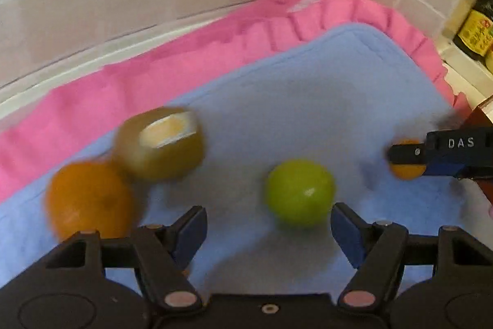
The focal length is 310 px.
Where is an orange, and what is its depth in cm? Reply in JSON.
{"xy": [89, 195], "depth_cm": 14.3}
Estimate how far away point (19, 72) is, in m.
0.191
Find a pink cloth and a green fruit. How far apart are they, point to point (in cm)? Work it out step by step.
Pink cloth: at (82, 110), depth ≈ 21.5 cm
Green fruit: at (301, 189), depth ≈ 19.3 cm
Difference in the image plane ≈ 17.9 cm
Depth difference = 21.5 − 19.3 = 2.2 cm
Distance = √(difference in the image plane² + depth difference²) = √(17.9² + 2.2²) = 18.0 cm
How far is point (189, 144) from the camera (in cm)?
19.3
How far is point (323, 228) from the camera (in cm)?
21.6
